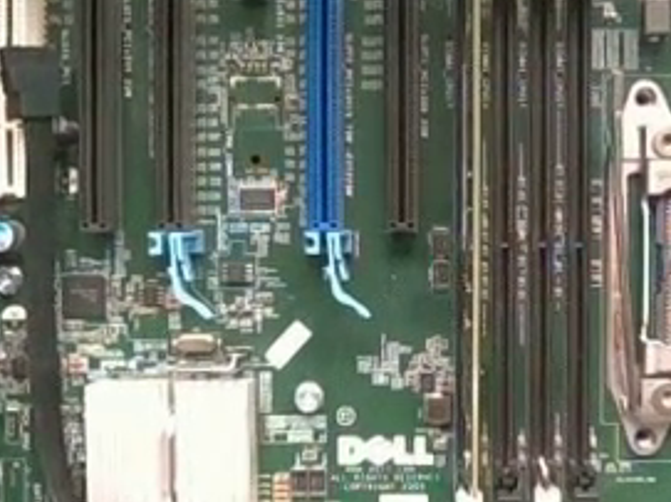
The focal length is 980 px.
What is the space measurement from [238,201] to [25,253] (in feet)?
0.188

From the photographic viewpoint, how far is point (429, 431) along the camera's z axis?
26.9 cm

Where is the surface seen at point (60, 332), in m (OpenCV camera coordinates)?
(-0.075, 0.022, 0.277)

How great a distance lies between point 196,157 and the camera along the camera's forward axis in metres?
0.273

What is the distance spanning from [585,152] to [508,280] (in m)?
0.041

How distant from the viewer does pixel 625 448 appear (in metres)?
0.264

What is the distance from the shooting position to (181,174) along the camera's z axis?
267 mm

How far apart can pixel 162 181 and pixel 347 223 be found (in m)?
0.051

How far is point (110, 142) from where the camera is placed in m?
0.268

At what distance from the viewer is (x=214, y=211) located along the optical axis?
0.895 ft

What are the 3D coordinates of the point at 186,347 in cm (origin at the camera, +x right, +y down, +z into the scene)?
(-4.0, 2.6, 27.1)

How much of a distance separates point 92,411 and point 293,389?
5.3cm

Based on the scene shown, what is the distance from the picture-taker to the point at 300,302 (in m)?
0.271

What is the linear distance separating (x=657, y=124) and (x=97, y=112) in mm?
149

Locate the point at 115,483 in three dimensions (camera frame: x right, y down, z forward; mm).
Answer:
(-58, 62, 267)

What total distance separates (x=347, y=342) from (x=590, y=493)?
0.076 m

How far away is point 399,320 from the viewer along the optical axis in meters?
0.269

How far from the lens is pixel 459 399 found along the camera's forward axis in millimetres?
266
